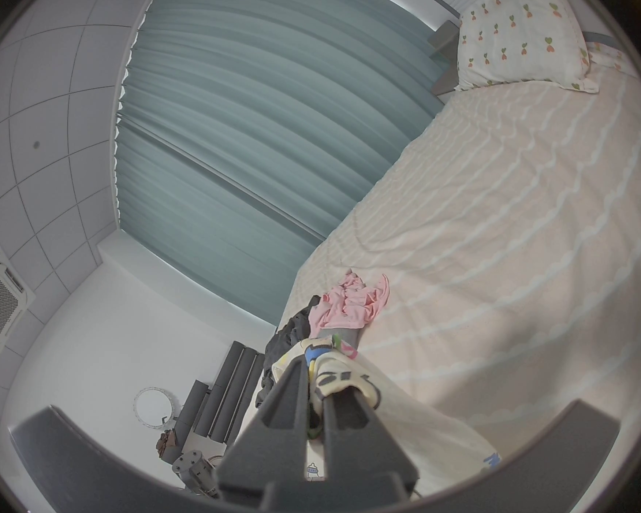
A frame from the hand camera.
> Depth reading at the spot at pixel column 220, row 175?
1.34 m
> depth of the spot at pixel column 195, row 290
2.21 m
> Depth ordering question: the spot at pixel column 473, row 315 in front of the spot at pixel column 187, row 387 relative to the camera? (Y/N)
Y
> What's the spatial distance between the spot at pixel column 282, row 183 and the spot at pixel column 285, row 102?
0.56 m
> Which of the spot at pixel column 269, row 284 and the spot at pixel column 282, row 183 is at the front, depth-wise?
the spot at pixel column 282, row 183
